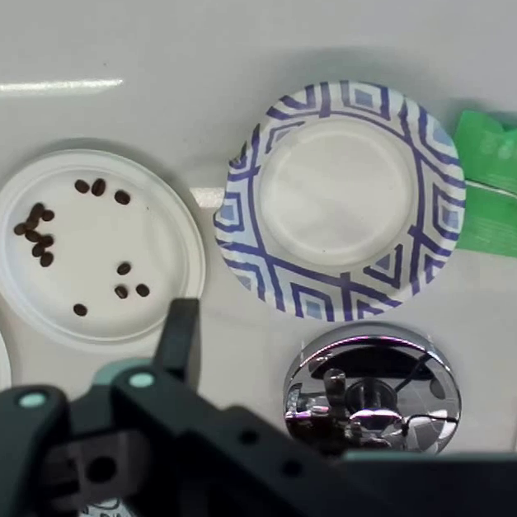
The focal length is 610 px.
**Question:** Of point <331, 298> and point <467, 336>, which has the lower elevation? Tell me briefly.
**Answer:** It's point <467, 336>.

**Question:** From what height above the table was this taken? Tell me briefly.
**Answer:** The camera is at 37.7 centimeters.

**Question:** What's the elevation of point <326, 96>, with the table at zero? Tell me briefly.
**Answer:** It's 3.5 centimeters up.

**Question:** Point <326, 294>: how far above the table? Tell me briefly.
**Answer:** Its height is 2.6 centimeters.

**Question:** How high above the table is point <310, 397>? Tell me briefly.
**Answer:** Its height is 1.7 centimeters.

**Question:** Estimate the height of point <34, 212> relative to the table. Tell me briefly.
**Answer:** Its height is 0.0 centimeters.

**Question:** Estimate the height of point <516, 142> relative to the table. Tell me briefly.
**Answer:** It's 1.7 centimeters up.

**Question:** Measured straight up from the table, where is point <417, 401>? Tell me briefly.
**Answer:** It's 1.6 centimeters up.

